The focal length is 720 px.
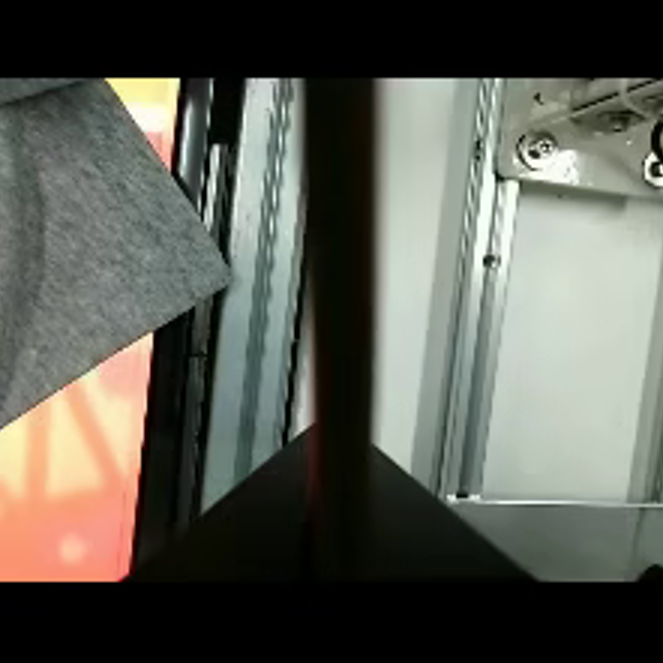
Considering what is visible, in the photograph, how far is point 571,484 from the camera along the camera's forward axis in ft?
1.267

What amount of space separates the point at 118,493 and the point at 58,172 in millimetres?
148

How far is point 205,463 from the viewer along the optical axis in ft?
1.123

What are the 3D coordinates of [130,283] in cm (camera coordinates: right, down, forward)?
(-9.0, -2.2, 32.1)

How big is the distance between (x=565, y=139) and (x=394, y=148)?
8.1 cm

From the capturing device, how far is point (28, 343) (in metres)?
0.311

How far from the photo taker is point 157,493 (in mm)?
338

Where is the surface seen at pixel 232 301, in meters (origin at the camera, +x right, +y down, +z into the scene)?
(-0.047, -0.014, 0.341)

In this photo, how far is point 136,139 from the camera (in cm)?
31.7

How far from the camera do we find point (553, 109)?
13.59 inches

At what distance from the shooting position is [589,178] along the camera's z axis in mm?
353

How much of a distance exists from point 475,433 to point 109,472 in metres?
0.178

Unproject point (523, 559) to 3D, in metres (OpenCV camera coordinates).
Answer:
(0.101, 0.120, 0.380)

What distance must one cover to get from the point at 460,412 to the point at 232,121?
0.179 meters

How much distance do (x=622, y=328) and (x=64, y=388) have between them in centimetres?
28.3

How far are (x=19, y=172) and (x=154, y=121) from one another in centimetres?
6.5

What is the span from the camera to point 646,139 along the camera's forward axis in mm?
361

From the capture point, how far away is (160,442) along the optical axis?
1.107 feet
